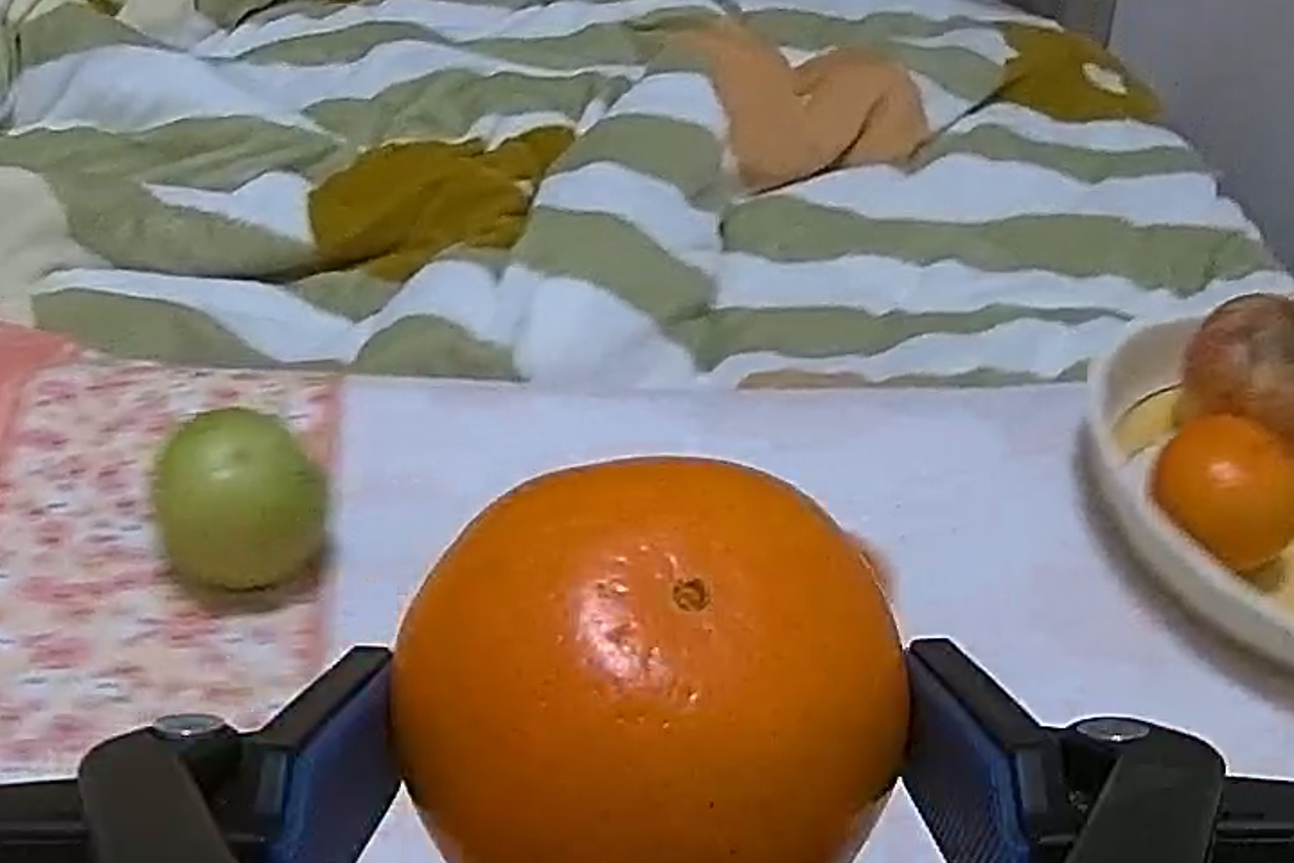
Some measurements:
Q1. A card covers exactly one half of the image, right or left. Which half must it be if the part of the white bowl @ column 1151, row 360 is showing?
A1. Left

Q2. I want a half-size crop that includes the green apple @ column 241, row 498. Which half do I discard, left or right?
A2. Right

